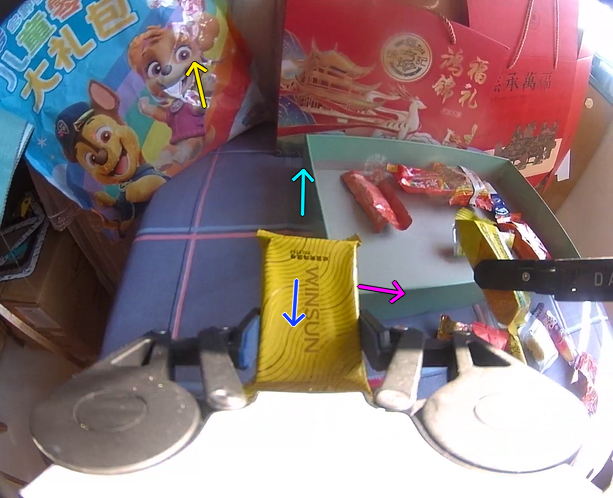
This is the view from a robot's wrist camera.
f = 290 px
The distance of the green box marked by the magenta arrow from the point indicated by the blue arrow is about 117 mm.
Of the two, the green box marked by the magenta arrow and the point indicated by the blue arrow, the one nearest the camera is the point indicated by the blue arrow.
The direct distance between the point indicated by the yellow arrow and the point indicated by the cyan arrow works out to 210 mm.
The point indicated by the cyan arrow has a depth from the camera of 371 mm.
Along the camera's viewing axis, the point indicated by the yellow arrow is 290 mm out.
